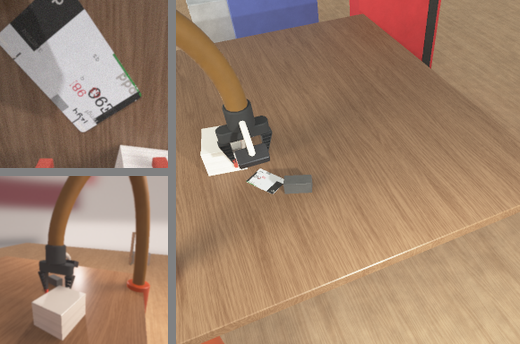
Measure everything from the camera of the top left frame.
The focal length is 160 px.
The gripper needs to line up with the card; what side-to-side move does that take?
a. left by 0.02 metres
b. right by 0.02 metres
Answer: a
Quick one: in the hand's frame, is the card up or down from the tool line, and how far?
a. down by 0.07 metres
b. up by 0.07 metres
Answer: b
